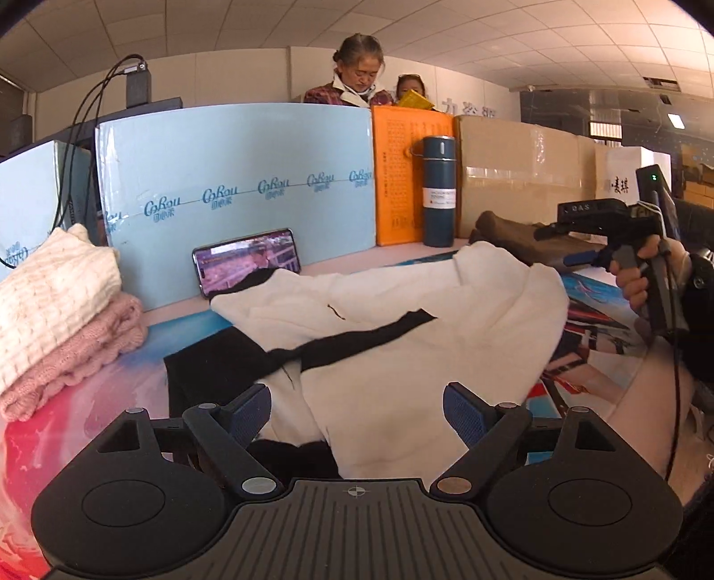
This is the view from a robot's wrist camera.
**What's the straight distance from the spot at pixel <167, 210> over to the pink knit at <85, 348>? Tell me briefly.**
Straight-line distance, the spot at pixel <167, 210> to the pink knit at <85, 348>: 22.1 centimetres.

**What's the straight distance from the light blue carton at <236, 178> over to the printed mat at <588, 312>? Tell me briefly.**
Straight-line distance, the light blue carton at <236, 178> to the printed mat at <588, 312>: 49.2 centimetres.

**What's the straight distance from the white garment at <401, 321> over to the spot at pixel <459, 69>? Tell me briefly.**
Straight-line distance, the white garment at <401, 321> to the spot at pixel <459, 69>: 498.9 centimetres.

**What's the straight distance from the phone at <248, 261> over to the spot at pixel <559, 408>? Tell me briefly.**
Straight-line distance, the phone at <248, 261> to the spot at pixel <559, 408>: 41.7 centimetres.

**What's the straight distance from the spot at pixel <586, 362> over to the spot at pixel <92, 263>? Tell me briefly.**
Straight-line distance, the spot at pixel <586, 362> to the spot at pixel <92, 263>: 46.0 centimetres.

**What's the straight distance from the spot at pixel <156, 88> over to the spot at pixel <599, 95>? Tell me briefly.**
Straight-line distance, the spot at pixel <156, 88> to the spot at pixel <599, 95>: 588.9 centimetres.

